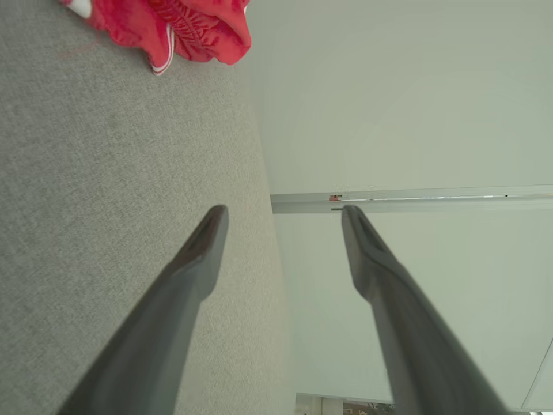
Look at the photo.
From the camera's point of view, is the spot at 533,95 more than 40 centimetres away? yes
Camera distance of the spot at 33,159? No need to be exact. The range from the camera to the spot at 33,159 is 13 centimetres.
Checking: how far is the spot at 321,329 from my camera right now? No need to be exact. The z-distance from the camera to the spot at 321,329 is 115 centimetres.
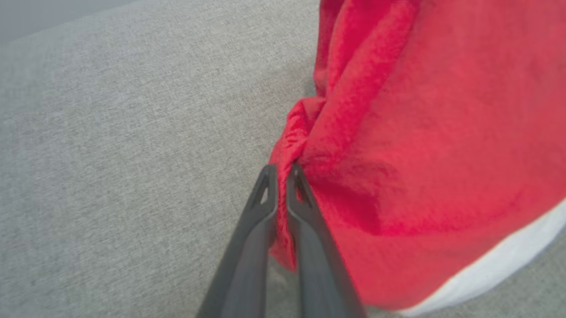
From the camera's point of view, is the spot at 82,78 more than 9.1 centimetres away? yes
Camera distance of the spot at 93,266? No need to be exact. The range from the camera to the spot at 93,266 is 11 centimetres.
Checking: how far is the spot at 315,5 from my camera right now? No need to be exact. The z-distance from the camera to the spot at 315,5 is 21 centimetres.
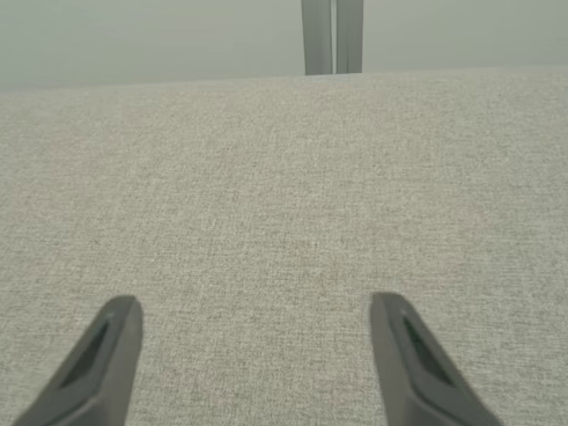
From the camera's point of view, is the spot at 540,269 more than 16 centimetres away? yes
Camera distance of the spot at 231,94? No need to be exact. The range from the camera to the spot at 231,94 is 44 centimetres.
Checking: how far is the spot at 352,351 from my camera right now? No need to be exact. The z-distance from the camera to the spot at 352,351 is 22 centimetres.
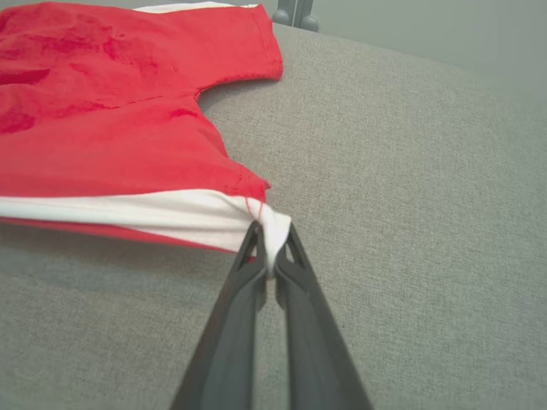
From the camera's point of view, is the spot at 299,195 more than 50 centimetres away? no
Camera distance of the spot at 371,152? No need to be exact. The range from the camera to the spot at 371,152 is 27 centimetres.
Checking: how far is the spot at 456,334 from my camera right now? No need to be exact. The z-distance from the camera to the spot at 456,334 is 21 centimetres.
